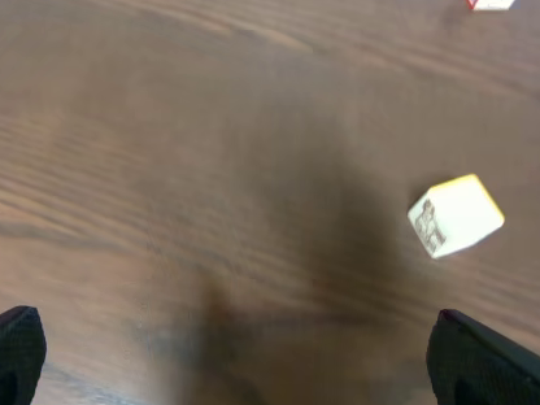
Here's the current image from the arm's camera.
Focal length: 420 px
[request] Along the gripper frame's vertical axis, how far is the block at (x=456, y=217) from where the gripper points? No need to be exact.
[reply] Go 0.04 m down.
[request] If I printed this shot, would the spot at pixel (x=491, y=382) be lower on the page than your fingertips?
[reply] Yes.
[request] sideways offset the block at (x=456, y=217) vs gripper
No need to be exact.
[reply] Close to 0.11 m right.
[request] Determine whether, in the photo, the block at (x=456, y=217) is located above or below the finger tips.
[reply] In the photo, the block at (x=456, y=217) is above the finger tips.
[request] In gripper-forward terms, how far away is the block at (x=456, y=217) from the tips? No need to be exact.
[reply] Estimated 0.11 m.
